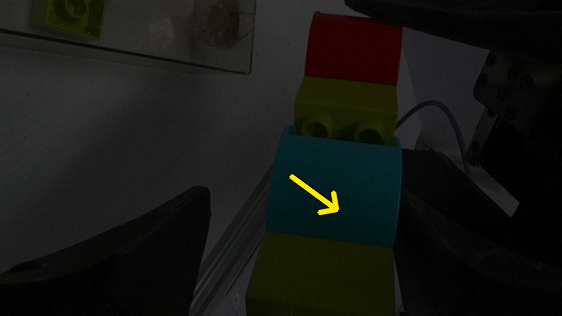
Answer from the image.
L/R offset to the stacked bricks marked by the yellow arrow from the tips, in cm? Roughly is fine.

1 cm right

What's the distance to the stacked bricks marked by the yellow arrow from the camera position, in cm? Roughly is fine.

10 cm

